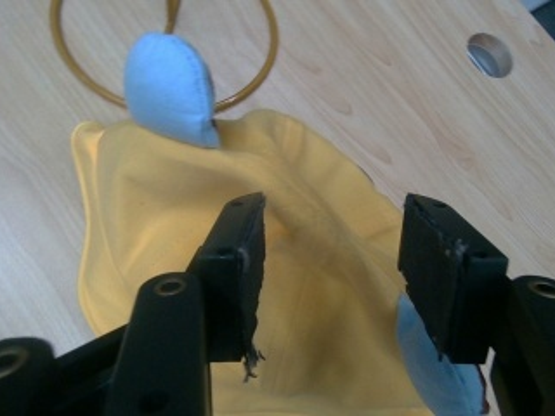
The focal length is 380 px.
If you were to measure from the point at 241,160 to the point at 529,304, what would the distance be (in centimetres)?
8.4

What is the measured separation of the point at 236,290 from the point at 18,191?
0.217 meters

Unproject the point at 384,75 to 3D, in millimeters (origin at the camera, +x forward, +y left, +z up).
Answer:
(312, -90, 112)

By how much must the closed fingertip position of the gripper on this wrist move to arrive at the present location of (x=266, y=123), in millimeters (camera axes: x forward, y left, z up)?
(30, 18, 38)

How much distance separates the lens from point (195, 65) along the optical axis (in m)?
0.107

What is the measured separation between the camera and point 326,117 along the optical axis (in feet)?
0.951

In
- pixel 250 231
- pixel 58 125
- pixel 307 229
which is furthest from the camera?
pixel 58 125

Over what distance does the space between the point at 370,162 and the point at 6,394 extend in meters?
0.266

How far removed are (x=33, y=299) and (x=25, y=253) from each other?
0.027 meters

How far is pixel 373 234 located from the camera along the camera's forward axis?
15.7 centimetres

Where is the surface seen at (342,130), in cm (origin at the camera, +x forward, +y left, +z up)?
(28.9, -5.1, 6.0)

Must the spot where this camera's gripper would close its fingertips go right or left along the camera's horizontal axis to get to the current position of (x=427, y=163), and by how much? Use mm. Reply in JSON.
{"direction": "right", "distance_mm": 106}

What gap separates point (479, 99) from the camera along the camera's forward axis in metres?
0.326

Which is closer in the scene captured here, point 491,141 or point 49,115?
point 49,115

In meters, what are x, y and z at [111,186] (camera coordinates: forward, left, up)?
(0.155, 0.066, 0.009)

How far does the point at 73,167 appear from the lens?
0.242m

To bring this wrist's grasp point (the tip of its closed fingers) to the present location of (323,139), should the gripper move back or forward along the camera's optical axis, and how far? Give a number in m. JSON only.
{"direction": "forward", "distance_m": 0.056}

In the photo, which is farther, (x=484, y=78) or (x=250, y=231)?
(x=484, y=78)

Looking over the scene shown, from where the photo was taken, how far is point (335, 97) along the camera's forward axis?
0.297 meters

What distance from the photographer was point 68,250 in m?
0.228

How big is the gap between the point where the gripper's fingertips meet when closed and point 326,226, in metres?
0.009

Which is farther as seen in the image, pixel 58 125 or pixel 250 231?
pixel 58 125

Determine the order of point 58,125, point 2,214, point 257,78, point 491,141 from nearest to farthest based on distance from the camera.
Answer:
1. point 2,214
2. point 58,125
3. point 257,78
4. point 491,141

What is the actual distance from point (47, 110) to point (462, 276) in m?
0.268

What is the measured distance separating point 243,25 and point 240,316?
0.279 metres

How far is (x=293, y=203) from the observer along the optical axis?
118mm

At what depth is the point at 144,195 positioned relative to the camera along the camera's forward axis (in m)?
0.154
